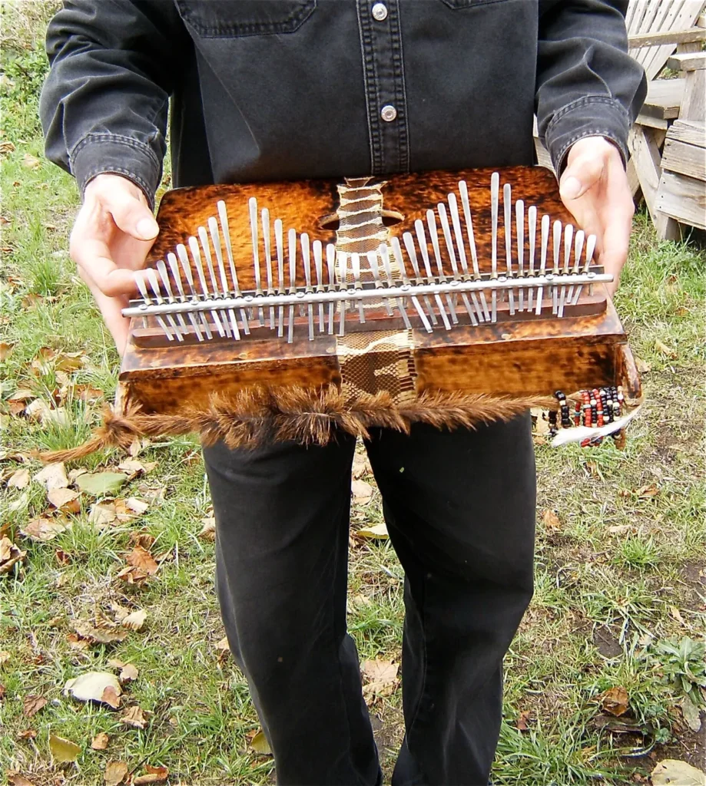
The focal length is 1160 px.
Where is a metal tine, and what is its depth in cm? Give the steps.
Pixel: (493, 239)
Edges: (493, 172), (493, 321)
Size in the image = 321 - 172 = 149 px
True size ≈ 15.4 cm
Depth = focal length × true size / size in the image = 1160 × 15.4 / 149 = 119.9 cm
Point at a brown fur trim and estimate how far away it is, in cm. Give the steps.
Pixel: (298, 419)
Edges: (34, 454), (554, 399)
Size in the image = √((554 - 34)² + (454 - 399)²) = 523 px
True size ≈ 50.2 cm
Depth = focal length × true size / size in the image = 1160 × 50.2 / 523 = 111.3 cm
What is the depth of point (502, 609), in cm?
136.4
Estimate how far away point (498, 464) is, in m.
1.31
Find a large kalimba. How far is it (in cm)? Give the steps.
Pixel: (365, 308)
Edges: (133, 328), (605, 292)
Size in the image = √((605 - 133)² + (328 - 292)²) = 473 px
True size ≈ 45.9 cm
Depth = focal length × true size / size in the image = 1160 × 45.9 / 473 = 112.6 cm
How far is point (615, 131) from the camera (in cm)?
122.7
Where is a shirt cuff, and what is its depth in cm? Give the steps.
Pixel: (116, 162)
Edges: (70, 152), (161, 172)
Size in the image = √((161 - 70)² + (172 - 152)²) = 93 px
True size ≈ 9.8 cm
Depth = focal length × true size / size in the image = 1160 × 9.8 / 93 = 122.2 cm
